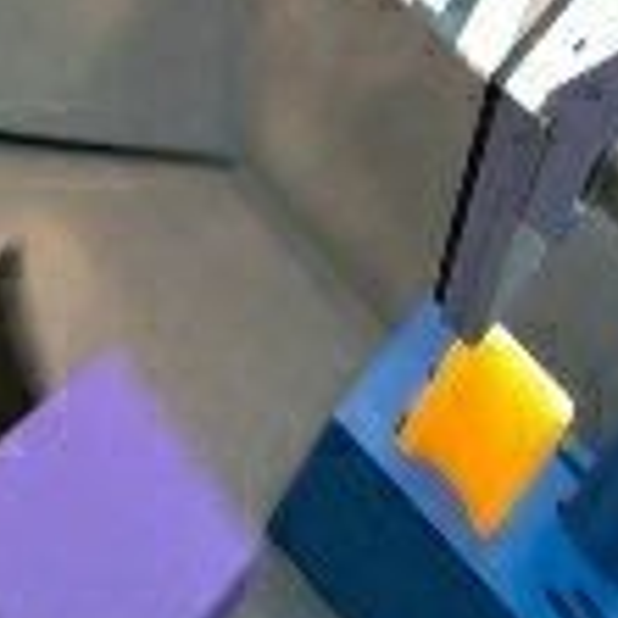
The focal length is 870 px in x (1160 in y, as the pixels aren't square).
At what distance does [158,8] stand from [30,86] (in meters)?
0.142

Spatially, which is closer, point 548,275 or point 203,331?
point 203,331

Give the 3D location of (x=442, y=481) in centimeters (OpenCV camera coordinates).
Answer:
(5.5, 5.4, 37.4)

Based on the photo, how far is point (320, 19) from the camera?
64.2 centimetres

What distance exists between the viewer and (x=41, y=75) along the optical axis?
0.455 m

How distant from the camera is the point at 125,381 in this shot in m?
0.200

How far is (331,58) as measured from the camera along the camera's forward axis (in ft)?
2.092

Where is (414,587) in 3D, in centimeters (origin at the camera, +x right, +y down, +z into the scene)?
(4.0, 8.1, 34.9)

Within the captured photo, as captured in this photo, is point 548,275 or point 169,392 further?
point 548,275

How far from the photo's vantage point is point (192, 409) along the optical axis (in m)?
0.387

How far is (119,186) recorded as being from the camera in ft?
1.608

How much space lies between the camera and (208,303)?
46.9 centimetres

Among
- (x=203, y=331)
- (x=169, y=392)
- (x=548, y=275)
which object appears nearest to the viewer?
(x=169, y=392)

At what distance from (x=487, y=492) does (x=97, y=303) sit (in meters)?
0.180

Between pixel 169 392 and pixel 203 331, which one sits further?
pixel 203 331

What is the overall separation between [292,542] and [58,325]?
118 mm

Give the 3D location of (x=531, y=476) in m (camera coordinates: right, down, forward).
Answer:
(0.088, 0.050, 0.361)

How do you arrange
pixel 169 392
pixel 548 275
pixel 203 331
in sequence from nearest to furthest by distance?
pixel 169 392 < pixel 203 331 < pixel 548 275

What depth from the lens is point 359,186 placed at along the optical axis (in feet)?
2.068

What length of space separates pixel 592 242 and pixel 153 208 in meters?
0.292

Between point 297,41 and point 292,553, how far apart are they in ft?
1.190

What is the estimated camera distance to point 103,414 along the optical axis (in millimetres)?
195

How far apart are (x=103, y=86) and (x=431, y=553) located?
0.287m
